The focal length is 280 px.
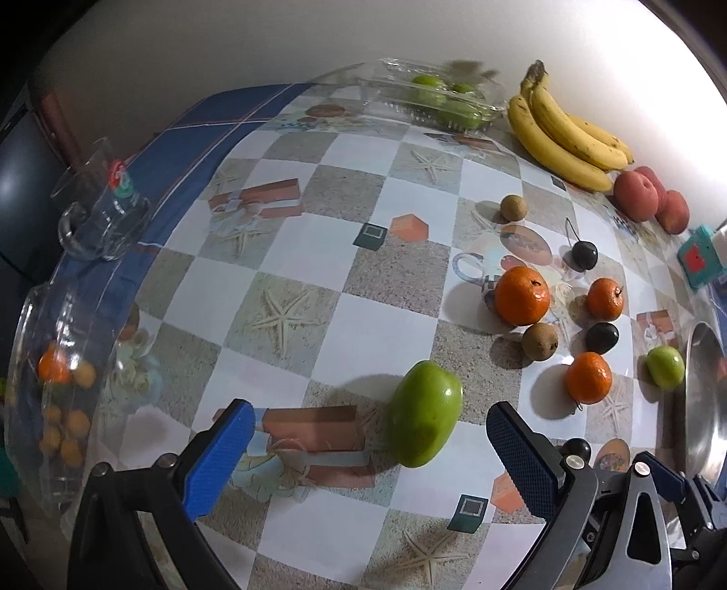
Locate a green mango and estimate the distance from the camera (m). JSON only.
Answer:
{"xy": [425, 413], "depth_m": 0.125}

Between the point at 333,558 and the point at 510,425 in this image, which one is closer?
the point at 510,425

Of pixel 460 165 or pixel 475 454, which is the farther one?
pixel 460 165

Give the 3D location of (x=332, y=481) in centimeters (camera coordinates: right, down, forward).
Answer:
(-2.0, 9.3, 14.0)

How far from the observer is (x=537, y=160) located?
10.24 inches

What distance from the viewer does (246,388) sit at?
161 millimetres

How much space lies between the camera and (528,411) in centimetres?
15.6

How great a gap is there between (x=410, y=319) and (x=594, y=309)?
158 mm

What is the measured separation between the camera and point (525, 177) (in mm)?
241

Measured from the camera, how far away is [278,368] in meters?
0.167

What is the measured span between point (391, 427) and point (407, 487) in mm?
44

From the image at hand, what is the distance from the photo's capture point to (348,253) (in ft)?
0.655

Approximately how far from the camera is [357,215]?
0.214 m

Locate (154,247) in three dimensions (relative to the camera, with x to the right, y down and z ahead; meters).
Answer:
(-0.208, -0.070, 0.206)

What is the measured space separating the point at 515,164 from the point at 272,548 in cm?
41.2

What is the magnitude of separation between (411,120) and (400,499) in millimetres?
383

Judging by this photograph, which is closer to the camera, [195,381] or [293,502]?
[293,502]

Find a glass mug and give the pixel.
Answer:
(100, 209)

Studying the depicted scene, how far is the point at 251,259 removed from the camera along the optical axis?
0.651 ft
